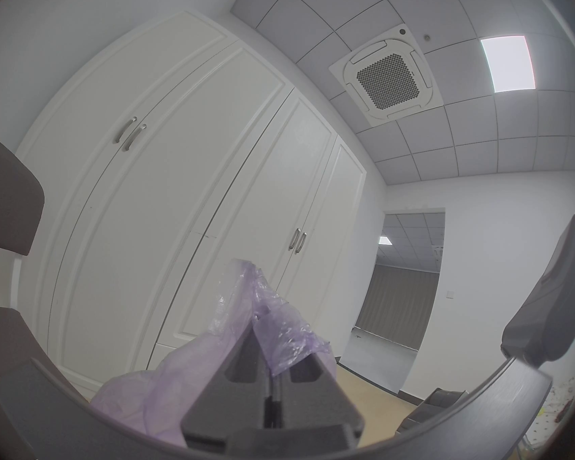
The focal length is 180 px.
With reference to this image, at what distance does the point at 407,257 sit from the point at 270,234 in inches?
242.75

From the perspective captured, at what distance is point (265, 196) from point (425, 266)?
687.5cm

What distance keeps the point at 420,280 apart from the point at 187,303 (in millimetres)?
7595

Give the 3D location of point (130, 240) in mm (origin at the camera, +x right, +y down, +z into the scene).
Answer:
(-484, 37, 418)

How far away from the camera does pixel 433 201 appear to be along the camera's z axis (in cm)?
208.0

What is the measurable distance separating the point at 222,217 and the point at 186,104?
1.491ft

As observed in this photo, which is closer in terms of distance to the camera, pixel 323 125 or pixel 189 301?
pixel 189 301

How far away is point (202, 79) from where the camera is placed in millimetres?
510

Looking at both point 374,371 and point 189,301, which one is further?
point 374,371

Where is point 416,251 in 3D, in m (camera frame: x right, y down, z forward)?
(3.858, 0.661, 4.611)

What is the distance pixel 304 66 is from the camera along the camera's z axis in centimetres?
148.9

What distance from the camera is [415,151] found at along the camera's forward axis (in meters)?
1.913

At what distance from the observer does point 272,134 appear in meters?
0.726

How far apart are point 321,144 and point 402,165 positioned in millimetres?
2073

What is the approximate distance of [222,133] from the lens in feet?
1.926

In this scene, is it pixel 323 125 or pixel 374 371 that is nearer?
pixel 323 125

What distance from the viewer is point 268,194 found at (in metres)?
0.725

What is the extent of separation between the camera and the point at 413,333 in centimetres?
496.5

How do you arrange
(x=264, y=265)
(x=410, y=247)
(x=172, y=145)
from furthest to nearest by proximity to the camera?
(x=410, y=247), (x=264, y=265), (x=172, y=145)

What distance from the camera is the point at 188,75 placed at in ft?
1.560

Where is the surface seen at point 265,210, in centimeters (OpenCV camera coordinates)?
(-9.2, -8.3, 71.9)

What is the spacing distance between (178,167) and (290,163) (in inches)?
19.33

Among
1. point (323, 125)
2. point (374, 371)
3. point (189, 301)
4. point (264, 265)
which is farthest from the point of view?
point (374, 371)
